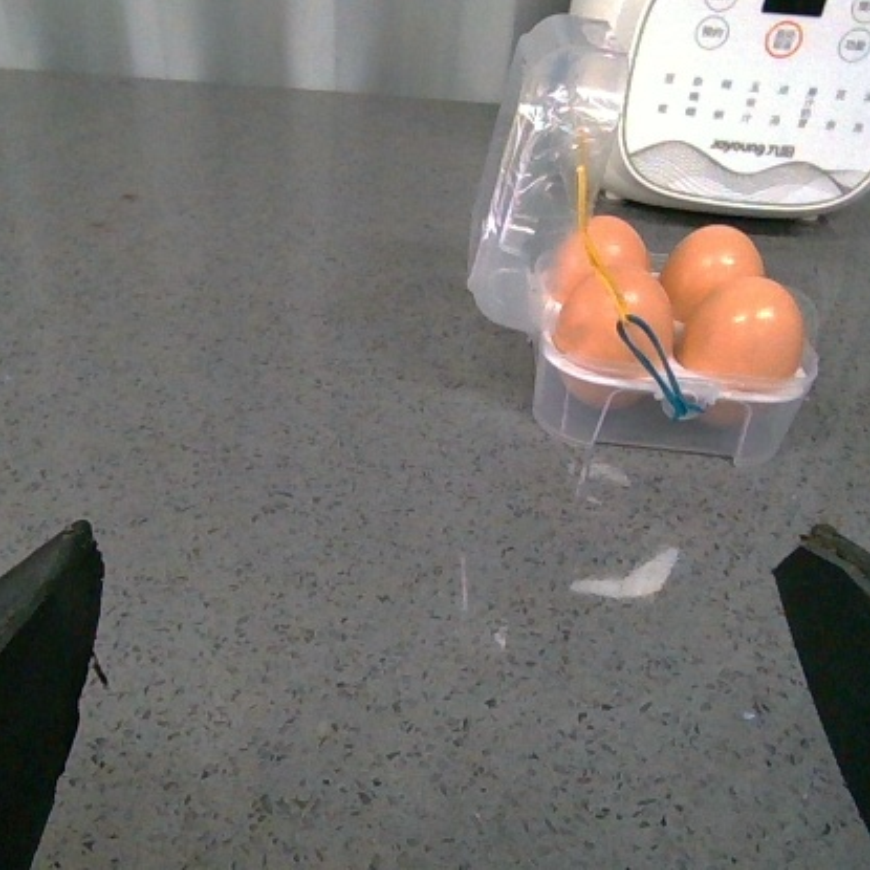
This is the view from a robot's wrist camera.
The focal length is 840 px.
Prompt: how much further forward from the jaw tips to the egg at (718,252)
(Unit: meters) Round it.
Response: 0.24 meters

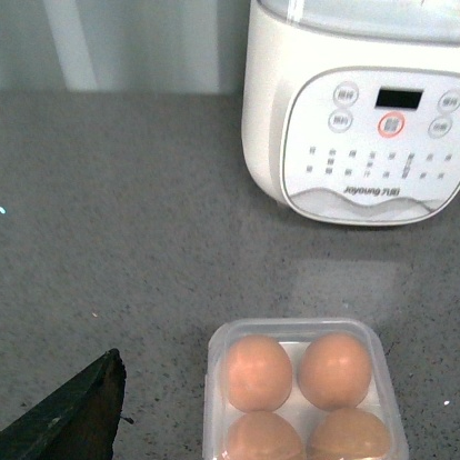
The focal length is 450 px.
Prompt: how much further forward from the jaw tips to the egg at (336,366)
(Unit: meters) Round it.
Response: 0.10 meters

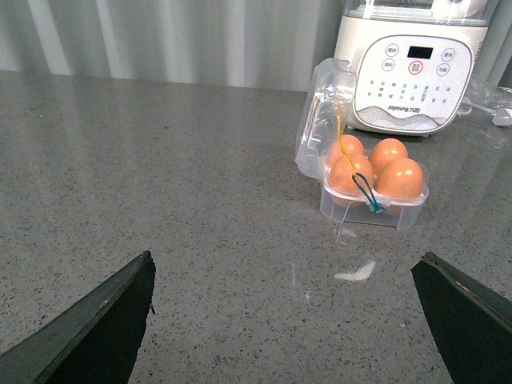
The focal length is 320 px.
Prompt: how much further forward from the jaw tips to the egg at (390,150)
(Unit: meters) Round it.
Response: 0.24 meters

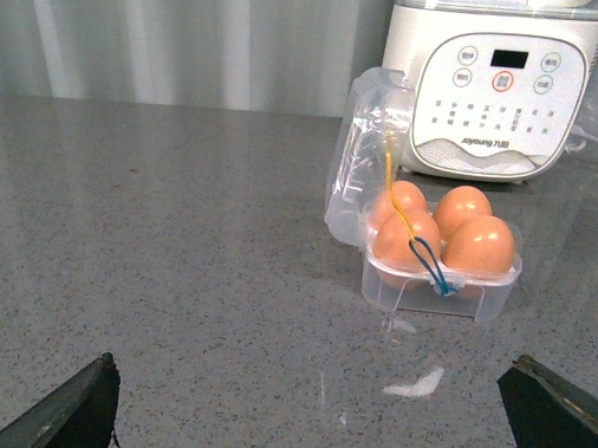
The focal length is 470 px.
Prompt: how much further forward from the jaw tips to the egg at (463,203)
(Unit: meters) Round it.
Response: 0.24 meters

